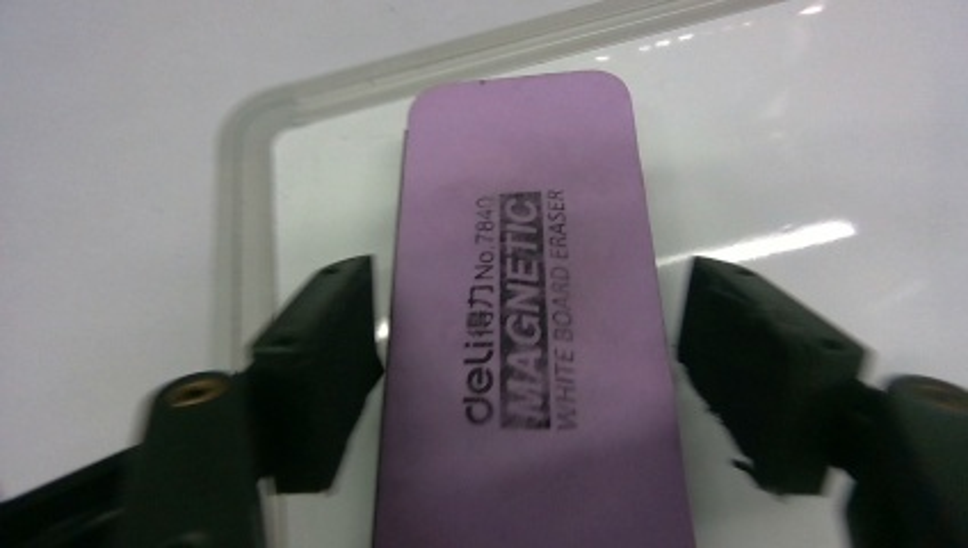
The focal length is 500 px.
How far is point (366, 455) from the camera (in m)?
0.103
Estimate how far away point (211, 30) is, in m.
0.196
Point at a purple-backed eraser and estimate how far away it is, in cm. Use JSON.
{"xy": [533, 457], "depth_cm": 7.5}
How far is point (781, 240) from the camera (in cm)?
11.9
